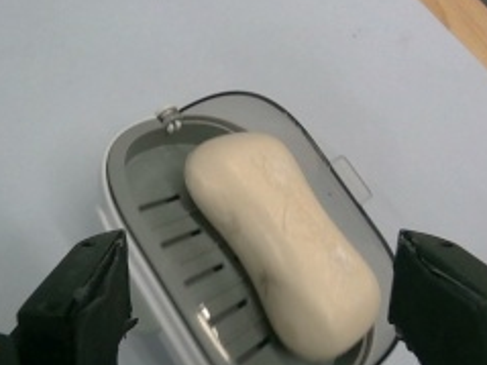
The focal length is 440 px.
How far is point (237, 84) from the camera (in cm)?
23.8
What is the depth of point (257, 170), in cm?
16.5
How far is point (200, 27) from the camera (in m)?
0.24
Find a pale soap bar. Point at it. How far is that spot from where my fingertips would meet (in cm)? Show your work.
Where the fingertips would meet: pixel (258, 262), depth: about 11.2 cm
Pale soap bar: pixel (251, 194), depth: about 16.1 cm
Forward = object depth - fingertip depth = 16.1 - 11.2 = 4.9 cm
Right of the fingertips: about 0.1 cm
Down from the fingertips: about -2.2 cm
Straight-line distance = sqrt(forward^2 + right^2 + down^2) = sqrt(4.9^2 + 0.1^2 + (-2.2)^2) = 5.4 cm
